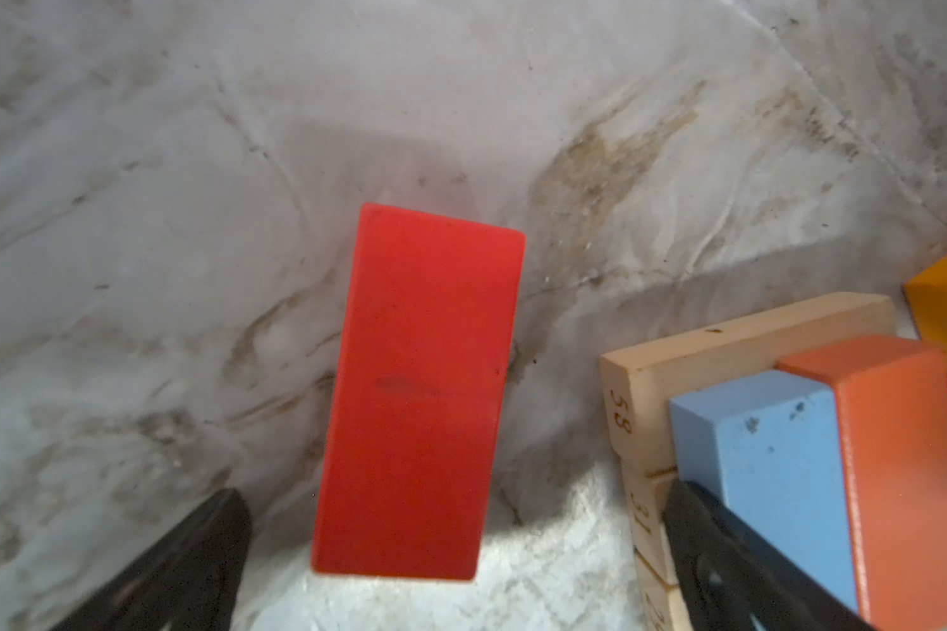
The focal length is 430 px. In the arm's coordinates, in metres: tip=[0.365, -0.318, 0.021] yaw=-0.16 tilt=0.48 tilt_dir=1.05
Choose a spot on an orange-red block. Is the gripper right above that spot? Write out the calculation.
Orange-red block: at (898, 464)
Spot straight below the gripper: (459, 517)
Offset right in the picture ≈ 0.091 m
Offset up in the picture ≈ 0.012 m
Picture right, in the arm's axes = (cos(yaw), sin(yaw)) = (cos(-0.16), sin(-0.16)) = (0.987, -0.159)
Picture up, in the arm's axes = (-sin(yaw), cos(yaw)) = (0.159, 0.987)
Move = offset right × picture right + offset up × picture up = 0.091 × (0.987, -0.159) + 0.012 × (0.159, 0.987) = (0.092, -0.003) m
Target = tip + move = (0.365, -0.318) + (0.092, -0.003) = (0.457, -0.321) m
Length of the move = √(0.092² + (-0.003)²) = 0.092 m
Lined up (within 0.02 m)? 0.092 ≥ 0.02, so no
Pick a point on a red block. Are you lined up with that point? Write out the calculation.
Red block: at (417, 398)
Spot straight below the gripper: (459, 517)
Offset right in the picture ≈ -0.010 m
Offset up in the picture ≈ 0.028 m
Picture right, in the arm's axes = (cos(yaw), sin(yaw)) = (cos(-0.16), sin(-0.16)) = (0.987, -0.159)
Picture up, in the arm's axes = (-sin(yaw), cos(yaw)) = (0.159, 0.987)
Move = offset right × picture right + offset up × picture up = -0.010 × (0.987, -0.159) + 0.028 × (0.159, 0.987) = (-0.005, 0.029) m
Target = tip + move = (0.365, -0.318) + (-0.005, 0.029) = (0.360, -0.289) m
Length of the move = √((-0.005)² + 0.029²) = 0.029 m
Lined up (within 0.02 m)? 0.029 ≥ 0.02, so no
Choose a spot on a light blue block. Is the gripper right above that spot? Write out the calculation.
Light blue block: at (772, 464)
Spot straight below the gripper: (459, 517)
Offset right in the picture ≈ 0.061 m
Offset up in the picture ≈ 0.014 m
Picture right, in the arm's axes = (cos(yaw), sin(yaw)) = (cos(-0.16), sin(-0.16)) = (0.987, -0.159)
Picture up, in the arm's axes = (-sin(yaw), cos(yaw)) = (0.159, 0.987)
Move = offset right × picture right + offset up × picture up = 0.061 × (0.987, -0.159) + 0.014 × (0.159, 0.987) = (0.062, 0.004) m
Target = tip + move = (0.365, -0.318) + (0.062, 0.004) = (0.427, -0.314) m
Length of the move = √(0.062² + 0.004²) = 0.062 m
Lined up (within 0.02 m)? 0.062 ≥ 0.02, so no
